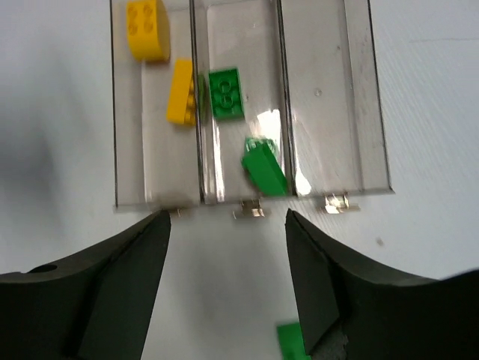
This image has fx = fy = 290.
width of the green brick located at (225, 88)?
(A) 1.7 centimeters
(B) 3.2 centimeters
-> (B)
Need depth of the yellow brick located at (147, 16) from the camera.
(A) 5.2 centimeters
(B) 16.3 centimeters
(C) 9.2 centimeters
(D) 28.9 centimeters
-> (D)
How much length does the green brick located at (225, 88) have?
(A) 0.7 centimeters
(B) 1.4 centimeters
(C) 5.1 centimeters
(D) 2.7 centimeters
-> (C)
